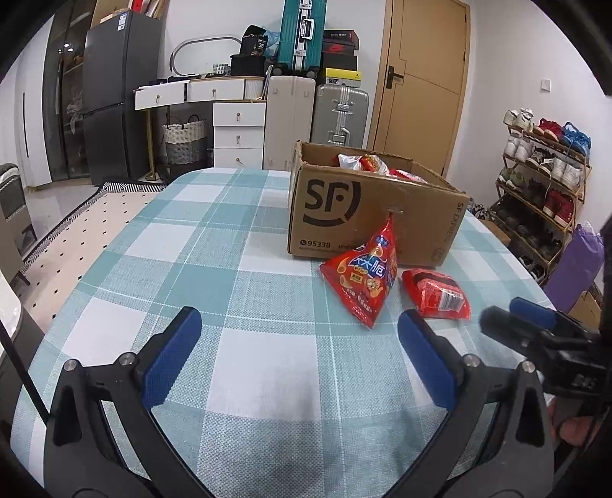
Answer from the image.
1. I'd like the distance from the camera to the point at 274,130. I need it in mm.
About 1672 millimeters.
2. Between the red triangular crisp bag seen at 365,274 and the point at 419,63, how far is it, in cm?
Best guess: 271.2 centimeters.
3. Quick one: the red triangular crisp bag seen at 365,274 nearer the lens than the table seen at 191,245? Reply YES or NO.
YES.
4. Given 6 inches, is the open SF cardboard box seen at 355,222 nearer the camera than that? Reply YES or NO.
NO.
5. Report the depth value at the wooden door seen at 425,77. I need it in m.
Close to 1.797 meters.
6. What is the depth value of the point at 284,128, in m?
Approximately 1.666 meters.
